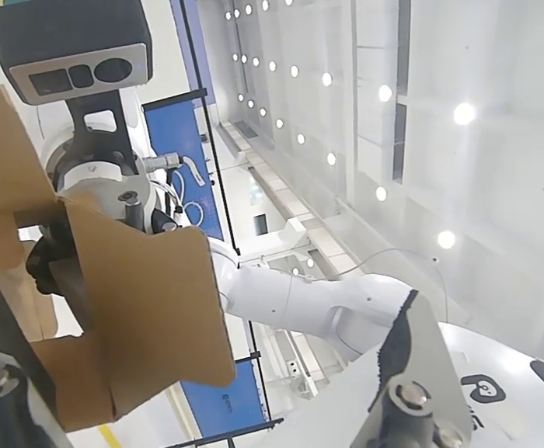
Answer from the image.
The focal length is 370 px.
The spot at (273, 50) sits seven hundred forty-six centimetres from the camera.
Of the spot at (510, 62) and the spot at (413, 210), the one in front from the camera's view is the spot at (510, 62).
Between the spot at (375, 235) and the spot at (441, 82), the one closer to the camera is the spot at (441, 82).
